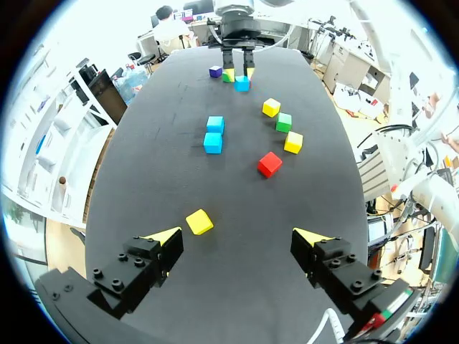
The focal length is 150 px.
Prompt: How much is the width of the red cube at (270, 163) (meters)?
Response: ~0.040 metres

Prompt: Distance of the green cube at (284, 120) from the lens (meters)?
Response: ~0.298 metres

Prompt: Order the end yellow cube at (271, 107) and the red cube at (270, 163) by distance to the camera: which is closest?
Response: the red cube

